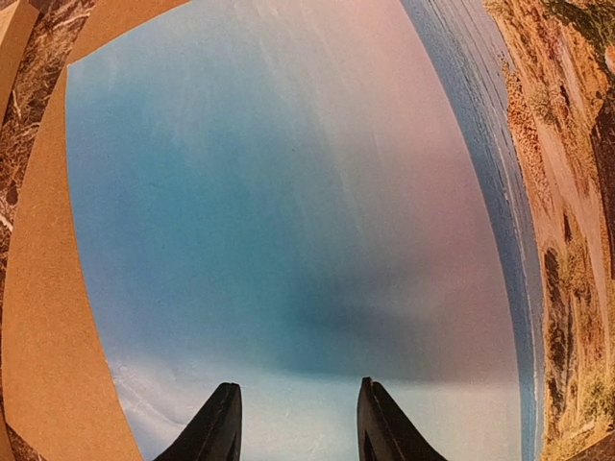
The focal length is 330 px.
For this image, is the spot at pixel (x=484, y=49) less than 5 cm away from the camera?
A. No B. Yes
A
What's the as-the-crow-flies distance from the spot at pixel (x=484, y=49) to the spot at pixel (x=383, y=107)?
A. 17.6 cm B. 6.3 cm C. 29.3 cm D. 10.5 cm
B
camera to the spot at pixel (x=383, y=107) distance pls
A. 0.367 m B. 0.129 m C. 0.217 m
B
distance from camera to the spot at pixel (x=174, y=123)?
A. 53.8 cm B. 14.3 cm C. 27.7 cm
B
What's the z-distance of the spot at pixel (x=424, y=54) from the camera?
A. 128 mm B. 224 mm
A
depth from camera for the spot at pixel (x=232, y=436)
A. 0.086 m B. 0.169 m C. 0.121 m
A
